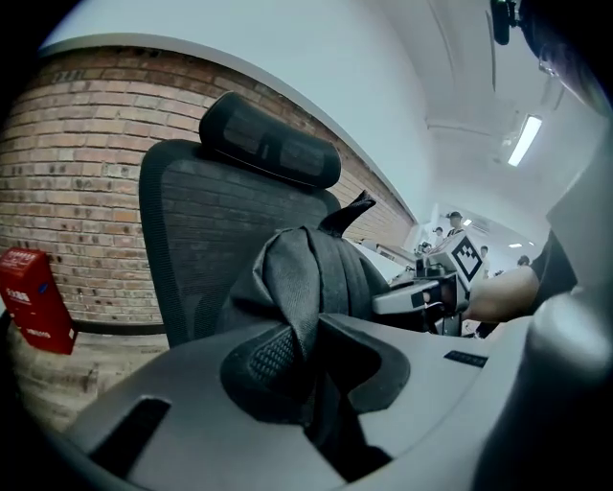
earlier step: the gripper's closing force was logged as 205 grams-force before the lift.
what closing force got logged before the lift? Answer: it was logged as 205 grams-force.
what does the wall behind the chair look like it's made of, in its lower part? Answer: brick
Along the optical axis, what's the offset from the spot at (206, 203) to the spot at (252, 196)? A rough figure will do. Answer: 6 centimeters
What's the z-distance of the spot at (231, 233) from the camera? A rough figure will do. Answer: 28 centimeters
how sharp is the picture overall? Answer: it's a bit soft and smeary, especially around the edges and in the far background.
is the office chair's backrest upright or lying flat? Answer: upright
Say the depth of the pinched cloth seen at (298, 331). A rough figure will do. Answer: 9 centimeters
